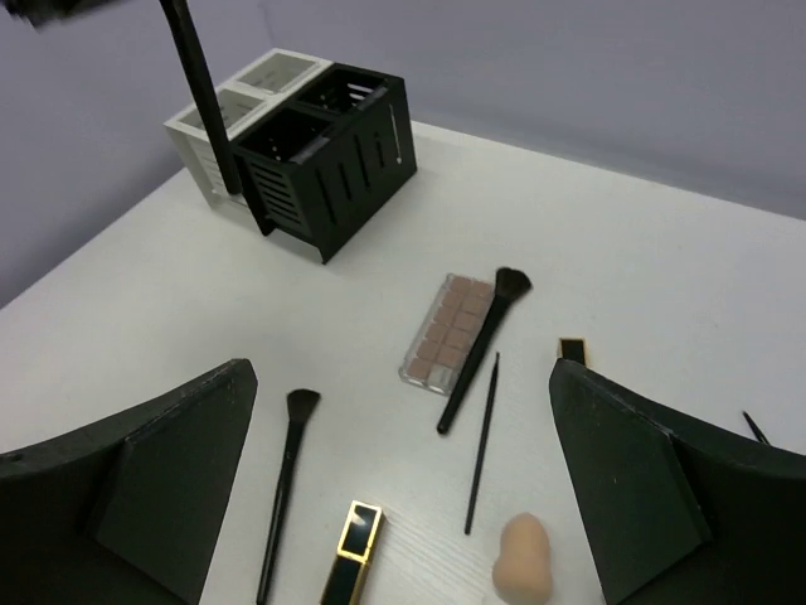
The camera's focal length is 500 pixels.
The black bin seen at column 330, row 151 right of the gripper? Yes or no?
No.
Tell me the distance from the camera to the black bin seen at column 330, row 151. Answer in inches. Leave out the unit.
19.6
